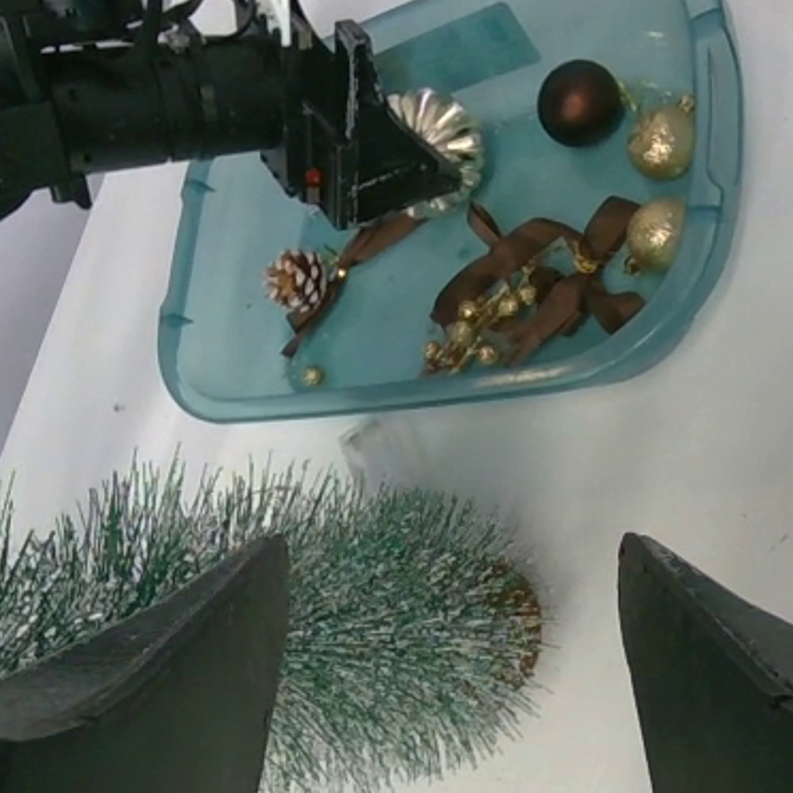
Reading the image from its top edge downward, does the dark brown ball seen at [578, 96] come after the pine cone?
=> no
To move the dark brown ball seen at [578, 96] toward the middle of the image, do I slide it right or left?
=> left
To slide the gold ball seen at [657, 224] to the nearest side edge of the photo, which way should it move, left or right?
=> right
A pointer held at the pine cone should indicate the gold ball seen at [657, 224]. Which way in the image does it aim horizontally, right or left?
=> right
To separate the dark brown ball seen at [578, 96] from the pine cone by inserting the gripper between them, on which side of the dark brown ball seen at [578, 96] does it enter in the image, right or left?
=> left
